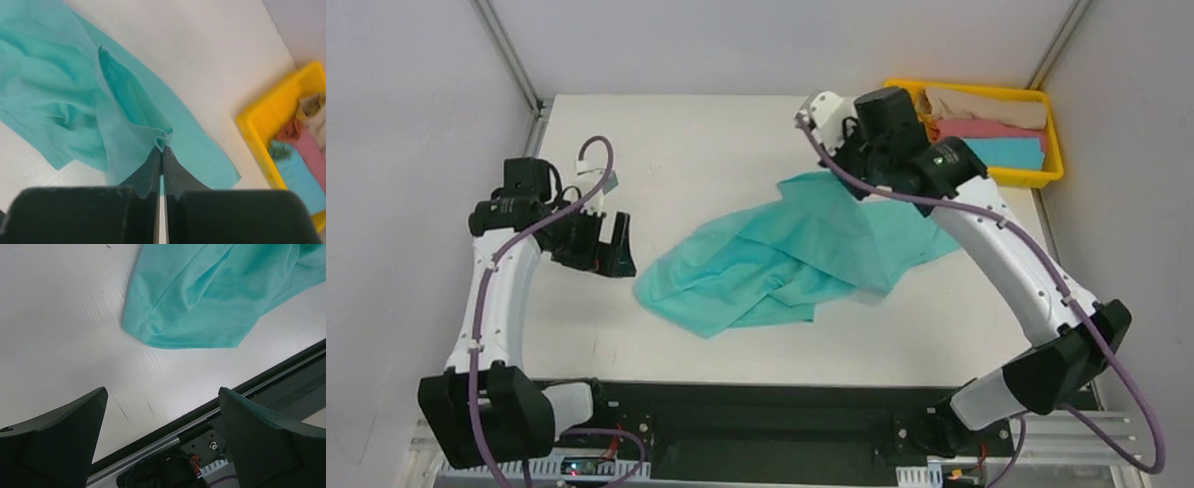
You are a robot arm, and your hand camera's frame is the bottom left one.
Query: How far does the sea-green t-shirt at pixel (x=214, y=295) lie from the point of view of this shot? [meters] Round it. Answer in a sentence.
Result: I'd say 0.28 m.
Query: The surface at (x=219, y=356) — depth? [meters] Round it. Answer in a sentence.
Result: The depth is 0.32 m.
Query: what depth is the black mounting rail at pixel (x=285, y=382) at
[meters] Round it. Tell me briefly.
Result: Estimated at 0.39 m.
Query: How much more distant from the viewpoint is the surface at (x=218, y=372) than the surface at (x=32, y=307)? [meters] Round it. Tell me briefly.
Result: 0.11 m behind.
